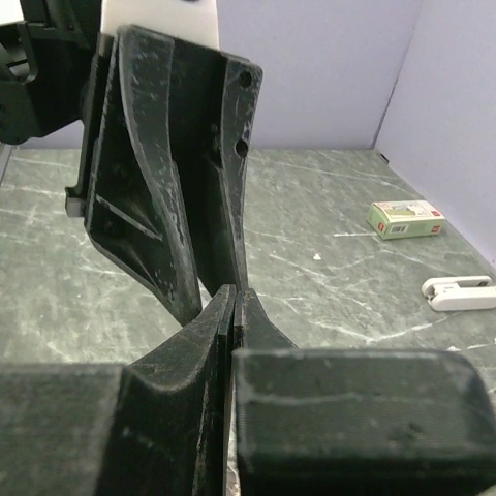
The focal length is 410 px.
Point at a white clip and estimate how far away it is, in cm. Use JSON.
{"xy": [446, 293], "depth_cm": 51.8}
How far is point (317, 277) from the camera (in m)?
0.548
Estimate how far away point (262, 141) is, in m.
0.839
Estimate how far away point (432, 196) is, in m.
0.770
